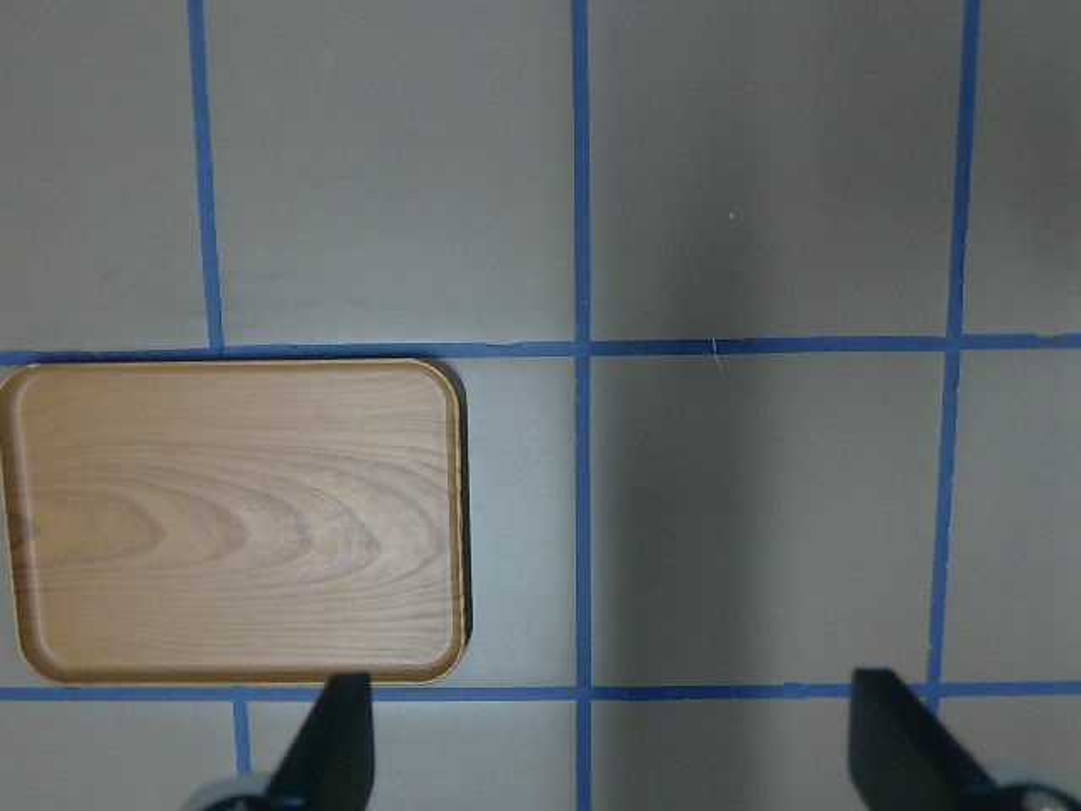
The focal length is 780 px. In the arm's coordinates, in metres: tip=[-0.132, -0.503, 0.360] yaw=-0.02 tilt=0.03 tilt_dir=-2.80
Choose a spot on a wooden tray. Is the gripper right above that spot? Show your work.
Wooden tray: pixel (223, 522)
Spot straight below the gripper: (576, 431)
Error right in the picture: about -0.241 m
Error up in the picture: about -0.061 m
Picture right, in the arm's axes = (cos(yaw), sin(yaw)) = (cos(-0.02), sin(-0.02)) = (1.000, -0.020)
Picture up, in the arm's axes = (-sin(yaw), cos(yaw)) = (0.020, 1.000)
Move = error right * picture right + error up * picture up = -0.241 * (1.000, -0.020) + (-0.061) * (0.020, 1.000) = (-0.242, -0.056) m
New position = tip + move = (-0.132, -0.503) + (-0.242, -0.056) = (-0.374, -0.559) m
Distance to move = sqrt((-0.242)^2 + (-0.056)^2) = 0.248 m
Lined up (within 0.02 m)? 0.248 >= 0.02, so no
